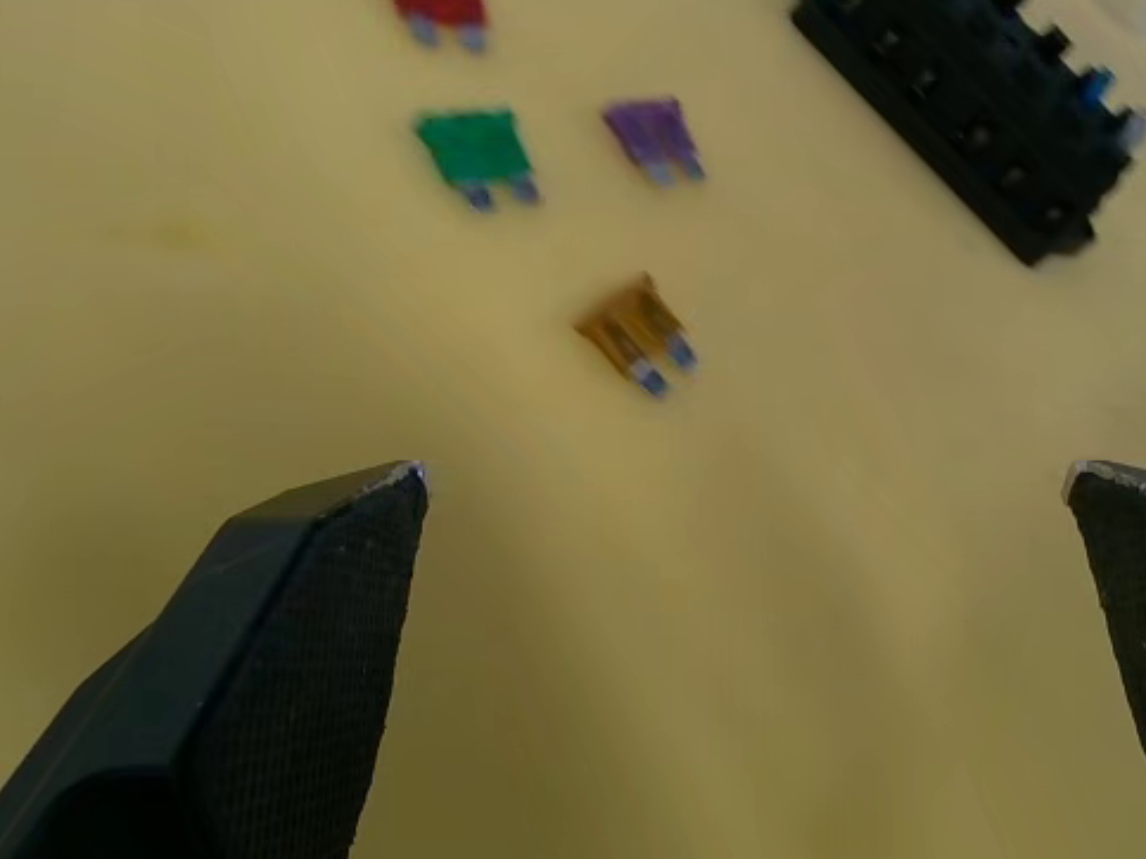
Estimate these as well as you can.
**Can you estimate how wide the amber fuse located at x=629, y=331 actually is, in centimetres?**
I'd put it at 1.8 cm.

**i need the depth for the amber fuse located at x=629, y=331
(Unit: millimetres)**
I'd estimate 166 mm.

